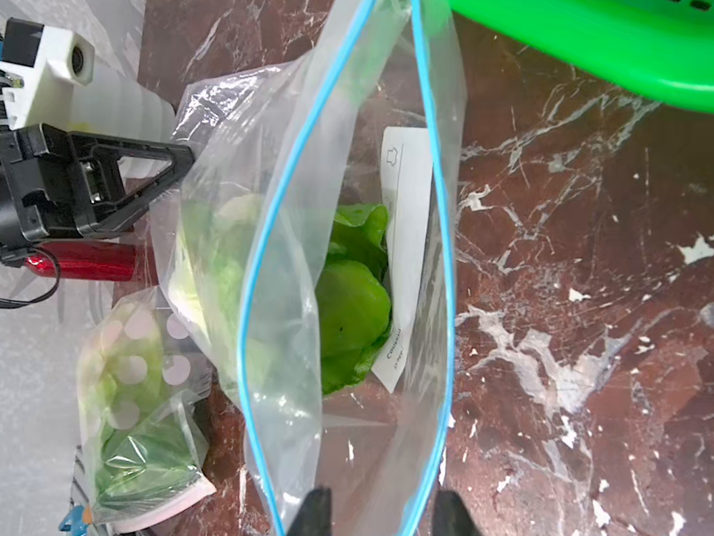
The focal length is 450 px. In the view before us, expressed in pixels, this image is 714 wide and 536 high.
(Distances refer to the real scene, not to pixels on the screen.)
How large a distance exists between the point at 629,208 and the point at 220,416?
0.374 meters

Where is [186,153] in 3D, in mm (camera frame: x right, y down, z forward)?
(-125, -79, 340)

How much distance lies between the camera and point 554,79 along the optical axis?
0.720ft

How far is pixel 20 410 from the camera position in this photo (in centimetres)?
68.9

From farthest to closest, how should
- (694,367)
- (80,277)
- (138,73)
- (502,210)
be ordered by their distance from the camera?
(138,73) > (80,277) > (502,210) > (694,367)

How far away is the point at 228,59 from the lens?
18.66 inches

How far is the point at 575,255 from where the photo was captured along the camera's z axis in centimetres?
20.8

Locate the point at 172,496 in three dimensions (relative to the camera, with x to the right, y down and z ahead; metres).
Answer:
(-0.154, 0.178, 0.398)

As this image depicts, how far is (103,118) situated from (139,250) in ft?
0.585

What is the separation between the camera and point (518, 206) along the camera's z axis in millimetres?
230

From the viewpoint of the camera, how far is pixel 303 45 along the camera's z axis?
380mm

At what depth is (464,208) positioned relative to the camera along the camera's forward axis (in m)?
0.254

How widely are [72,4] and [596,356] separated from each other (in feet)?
2.723

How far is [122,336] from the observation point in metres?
0.443

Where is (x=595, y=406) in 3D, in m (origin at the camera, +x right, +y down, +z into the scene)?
(0.105, 0.056, 0.198)

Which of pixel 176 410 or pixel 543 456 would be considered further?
pixel 176 410

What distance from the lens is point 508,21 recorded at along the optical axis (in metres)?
0.132

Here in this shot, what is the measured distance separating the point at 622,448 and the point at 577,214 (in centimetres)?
9.6

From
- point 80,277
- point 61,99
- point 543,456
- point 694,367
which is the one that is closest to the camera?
point 694,367

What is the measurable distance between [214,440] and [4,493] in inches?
18.44

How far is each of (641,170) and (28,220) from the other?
0.346m

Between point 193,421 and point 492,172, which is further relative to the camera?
point 193,421

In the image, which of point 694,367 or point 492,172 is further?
point 492,172
